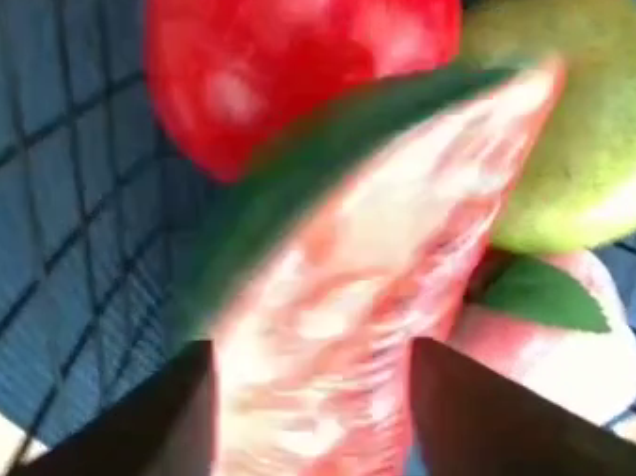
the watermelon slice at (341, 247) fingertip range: 0.8 inches.
